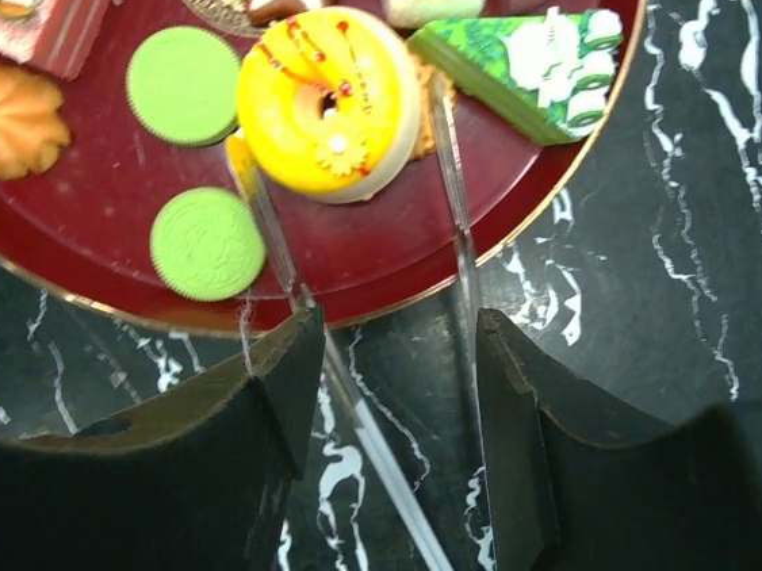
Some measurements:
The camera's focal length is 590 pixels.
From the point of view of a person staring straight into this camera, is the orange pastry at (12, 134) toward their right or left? Right
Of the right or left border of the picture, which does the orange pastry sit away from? Right
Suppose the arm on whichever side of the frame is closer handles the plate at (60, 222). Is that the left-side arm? Yes
